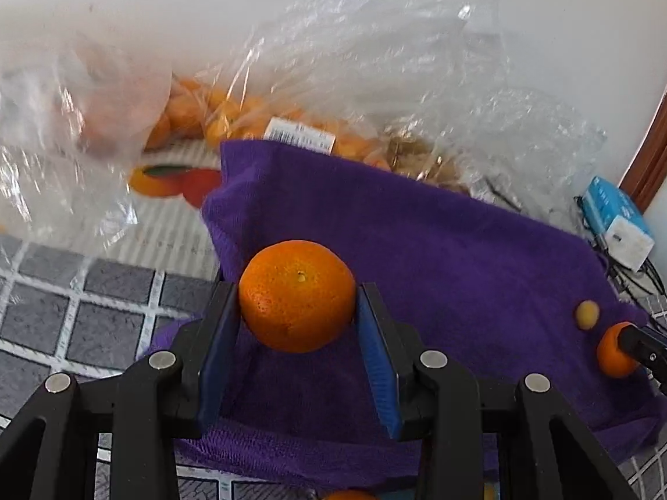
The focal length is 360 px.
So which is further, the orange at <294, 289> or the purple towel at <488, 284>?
purple towel
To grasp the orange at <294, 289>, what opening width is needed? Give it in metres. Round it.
0.04
